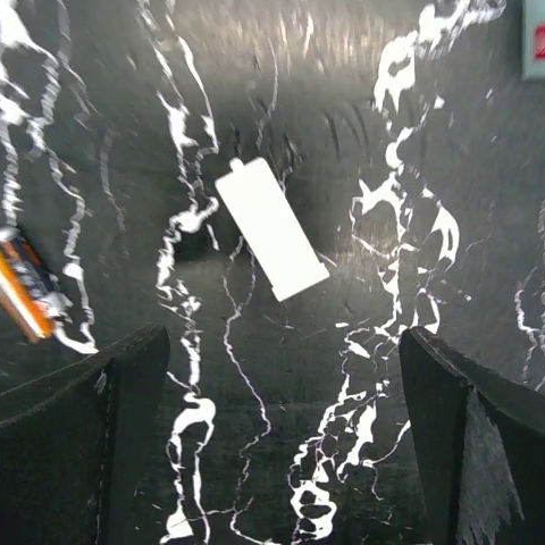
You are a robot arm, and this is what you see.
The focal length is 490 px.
The horizontal offset in the image from the tool tip to the battery at column 21, row 283 is 11.4 centimeters left.
For the fingertips to be even with the battery at column 21, row 283, the arm must advance 5.2 centimeters.
